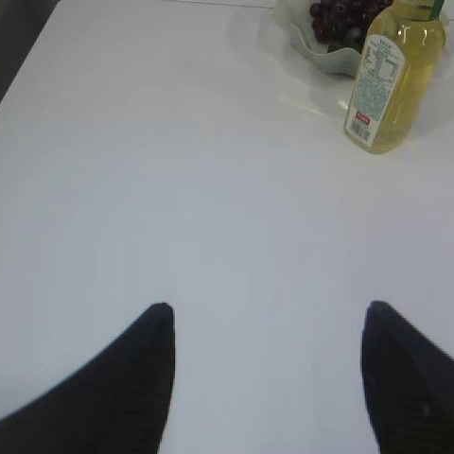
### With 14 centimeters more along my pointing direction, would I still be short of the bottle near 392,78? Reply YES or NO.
YES

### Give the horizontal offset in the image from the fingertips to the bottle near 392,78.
Right 11.0 centimeters

